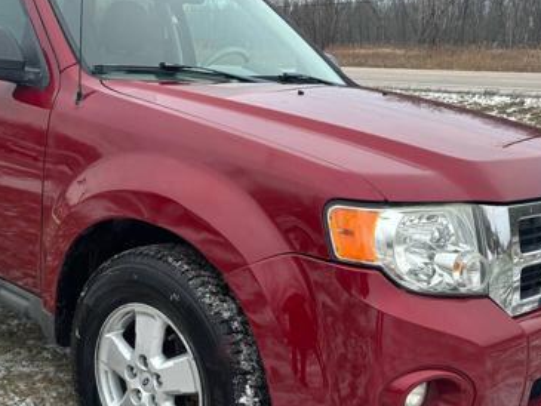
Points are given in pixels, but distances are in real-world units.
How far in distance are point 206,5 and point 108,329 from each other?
5.63 feet

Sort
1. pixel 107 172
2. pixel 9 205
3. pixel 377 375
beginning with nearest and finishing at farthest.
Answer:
1. pixel 377 375
2. pixel 107 172
3. pixel 9 205

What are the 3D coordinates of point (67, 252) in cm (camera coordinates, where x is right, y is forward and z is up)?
(-70, 242, -17)

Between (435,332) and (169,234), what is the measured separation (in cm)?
88

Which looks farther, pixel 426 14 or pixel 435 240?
pixel 426 14

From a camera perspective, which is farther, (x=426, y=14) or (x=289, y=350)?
(x=426, y=14)

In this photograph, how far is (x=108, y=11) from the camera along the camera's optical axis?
9.21ft

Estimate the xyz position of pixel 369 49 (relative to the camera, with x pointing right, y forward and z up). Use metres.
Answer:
(5.91, 44.22, 9.21)

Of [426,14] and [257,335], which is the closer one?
[257,335]

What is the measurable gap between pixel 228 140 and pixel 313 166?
11.2 inches

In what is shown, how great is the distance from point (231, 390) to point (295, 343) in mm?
247

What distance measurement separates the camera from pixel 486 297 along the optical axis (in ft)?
6.11

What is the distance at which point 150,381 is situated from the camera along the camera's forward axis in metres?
2.20

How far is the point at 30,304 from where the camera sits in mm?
2668

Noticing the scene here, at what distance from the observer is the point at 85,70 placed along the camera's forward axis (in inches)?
98.8

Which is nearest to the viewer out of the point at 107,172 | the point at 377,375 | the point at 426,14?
the point at 377,375

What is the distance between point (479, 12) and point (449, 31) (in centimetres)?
215

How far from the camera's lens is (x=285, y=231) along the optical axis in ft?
6.05

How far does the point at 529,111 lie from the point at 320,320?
1175 cm

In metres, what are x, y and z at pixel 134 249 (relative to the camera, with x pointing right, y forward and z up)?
(-0.43, 2.22, -0.15)

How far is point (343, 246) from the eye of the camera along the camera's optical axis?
179cm

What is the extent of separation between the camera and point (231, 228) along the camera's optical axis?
1.91m

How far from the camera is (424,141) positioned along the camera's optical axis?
2.07m
